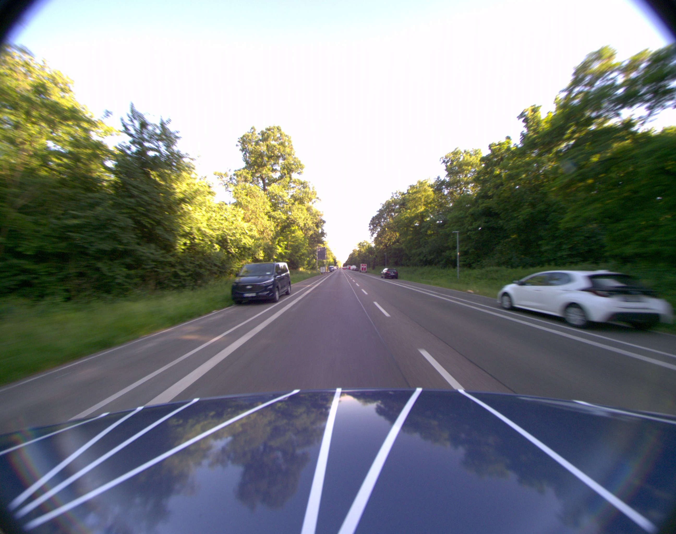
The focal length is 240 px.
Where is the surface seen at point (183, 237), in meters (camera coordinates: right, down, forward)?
(-9.73, -2.01, 14.81)

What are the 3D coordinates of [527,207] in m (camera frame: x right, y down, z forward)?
(16.19, -5.36, 20.38)

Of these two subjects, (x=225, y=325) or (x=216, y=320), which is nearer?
(x=225, y=325)

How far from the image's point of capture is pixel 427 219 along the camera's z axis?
44.2m

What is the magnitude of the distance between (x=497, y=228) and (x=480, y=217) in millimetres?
2520

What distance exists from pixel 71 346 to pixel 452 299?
1338 centimetres

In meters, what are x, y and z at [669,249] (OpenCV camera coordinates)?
(14.07, -0.87, 10.13)

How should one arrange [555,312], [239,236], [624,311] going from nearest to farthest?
[624,311] < [555,312] < [239,236]

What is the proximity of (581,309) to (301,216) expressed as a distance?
32085 millimetres

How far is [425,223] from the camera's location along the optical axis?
125 ft

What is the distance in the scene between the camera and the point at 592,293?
5791 mm

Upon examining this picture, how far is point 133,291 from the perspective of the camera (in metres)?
12.4

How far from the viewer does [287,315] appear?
861 cm

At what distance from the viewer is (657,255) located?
38.5 ft

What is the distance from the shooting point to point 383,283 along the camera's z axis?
22673 mm

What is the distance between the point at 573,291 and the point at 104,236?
53.3 ft

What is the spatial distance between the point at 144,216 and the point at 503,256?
28627 mm

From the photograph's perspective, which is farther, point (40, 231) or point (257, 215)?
point (257, 215)

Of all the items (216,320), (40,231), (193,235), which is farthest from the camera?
(193,235)

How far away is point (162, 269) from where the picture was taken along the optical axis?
46.8ft

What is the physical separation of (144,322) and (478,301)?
1311cm

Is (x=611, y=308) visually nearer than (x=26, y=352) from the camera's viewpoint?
No

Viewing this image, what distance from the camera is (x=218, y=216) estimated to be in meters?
18.0
